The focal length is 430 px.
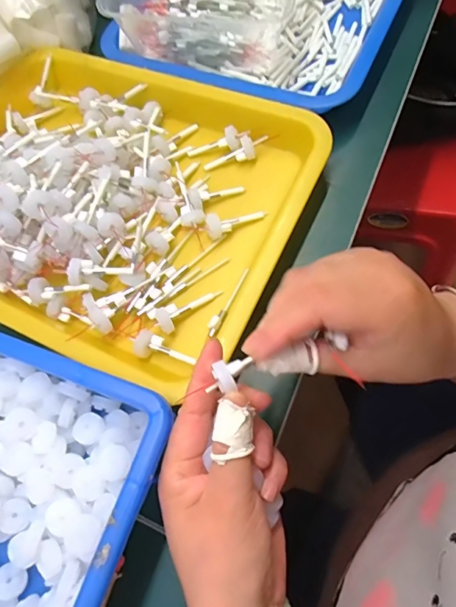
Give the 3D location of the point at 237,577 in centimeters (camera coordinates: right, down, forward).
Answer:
(0.5, 13.7, 21.3)

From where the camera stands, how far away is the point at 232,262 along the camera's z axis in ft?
1.133

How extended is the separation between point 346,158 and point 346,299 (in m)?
0.210

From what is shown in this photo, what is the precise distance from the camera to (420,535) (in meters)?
0.274

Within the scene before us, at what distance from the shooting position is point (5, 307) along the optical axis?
32.3 centimetres

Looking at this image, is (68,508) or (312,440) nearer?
(68,508)

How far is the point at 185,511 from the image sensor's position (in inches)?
9.02

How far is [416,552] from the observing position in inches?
10.43

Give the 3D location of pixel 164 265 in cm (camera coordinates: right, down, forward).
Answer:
(-5.2, -3.1, 34.6)

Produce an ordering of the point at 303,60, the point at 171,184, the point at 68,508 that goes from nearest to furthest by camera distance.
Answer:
the point at 68,508 < the point at 171,184 < the point at 303,60

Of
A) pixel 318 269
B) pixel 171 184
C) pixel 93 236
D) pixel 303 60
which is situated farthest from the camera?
pixel 303 60

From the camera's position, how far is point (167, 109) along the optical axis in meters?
0.406

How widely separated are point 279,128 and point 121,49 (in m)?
0.190

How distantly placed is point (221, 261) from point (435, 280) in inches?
19.67

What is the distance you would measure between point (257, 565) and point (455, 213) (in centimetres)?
58.0

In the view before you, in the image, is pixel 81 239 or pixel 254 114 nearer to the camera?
pixel 81 239

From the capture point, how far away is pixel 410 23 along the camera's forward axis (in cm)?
40.3

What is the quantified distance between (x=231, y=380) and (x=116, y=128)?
28.6 cm

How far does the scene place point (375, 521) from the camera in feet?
1.141

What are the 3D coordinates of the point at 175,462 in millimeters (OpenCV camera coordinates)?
(-30, 91, 242)

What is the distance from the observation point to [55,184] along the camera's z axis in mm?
349

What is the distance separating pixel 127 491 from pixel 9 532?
10.3 centimetres
